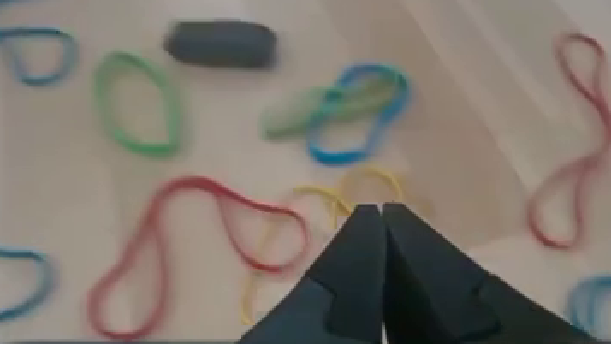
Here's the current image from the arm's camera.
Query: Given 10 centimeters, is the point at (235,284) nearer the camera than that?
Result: no
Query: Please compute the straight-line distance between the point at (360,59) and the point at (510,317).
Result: 26.1 centimeters
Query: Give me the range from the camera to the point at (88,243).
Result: 24.8 centimeters
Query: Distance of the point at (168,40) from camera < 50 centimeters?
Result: yes
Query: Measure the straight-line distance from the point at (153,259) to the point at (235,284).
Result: 3.8 centimeters
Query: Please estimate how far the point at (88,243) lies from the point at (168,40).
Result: 12.3 centimeters
